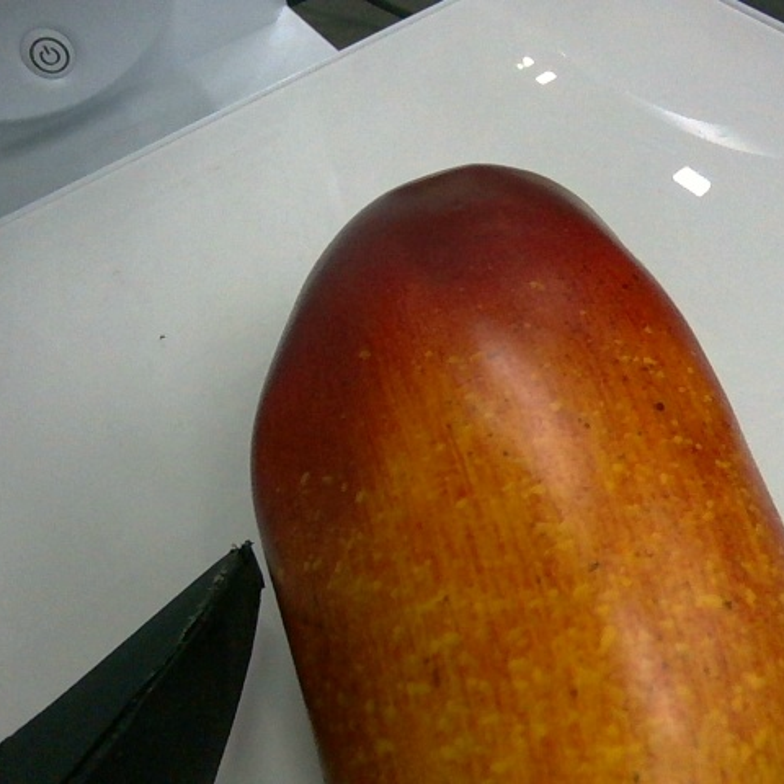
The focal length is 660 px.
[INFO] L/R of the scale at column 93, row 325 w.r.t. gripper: left
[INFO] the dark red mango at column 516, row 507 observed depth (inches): 2.4
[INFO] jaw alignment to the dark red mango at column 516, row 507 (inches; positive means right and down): [-0.2, -1.2]
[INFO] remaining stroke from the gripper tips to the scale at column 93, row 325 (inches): 2.8
